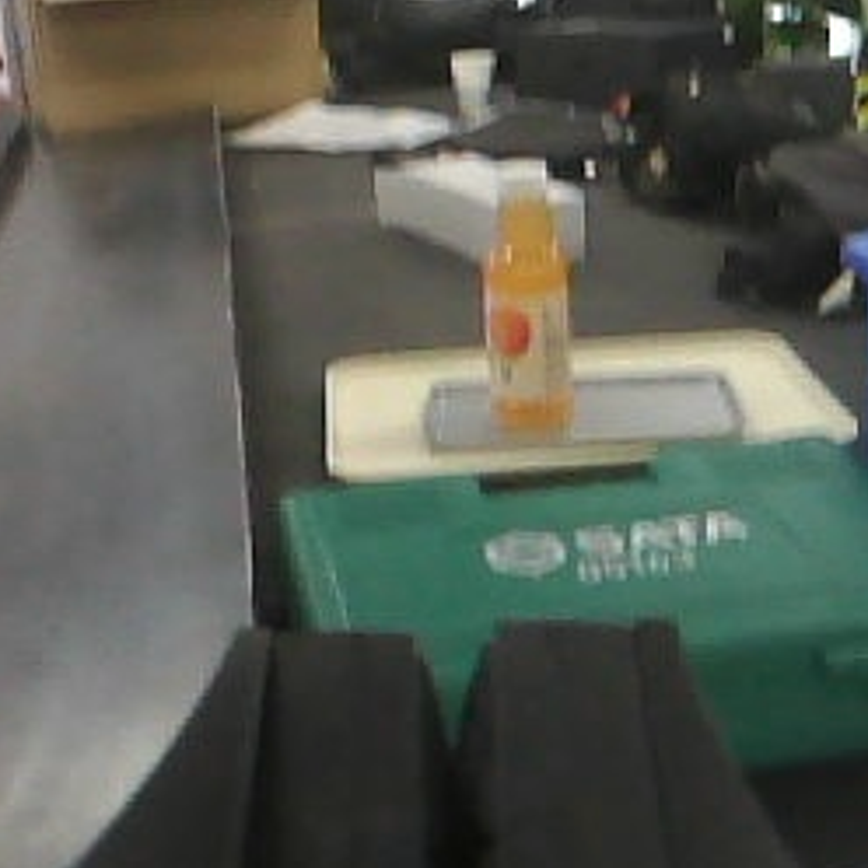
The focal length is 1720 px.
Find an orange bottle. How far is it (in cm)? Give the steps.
Location: (526, 271)
Edges: (522, 165), (530, 431)
Span in pixels = √((530 - 522)² + (431 - 165)²) = 266 px
Real span ≈ 19.4 cm
Depth = focal length × real span / span in pixels = 1720 × 19.4 / 266 = 125.4 cm
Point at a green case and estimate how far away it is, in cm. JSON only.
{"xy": [845, 628], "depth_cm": 80.5}
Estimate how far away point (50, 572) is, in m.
1.020
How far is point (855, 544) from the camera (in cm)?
88.6
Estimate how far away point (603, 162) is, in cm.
221.9
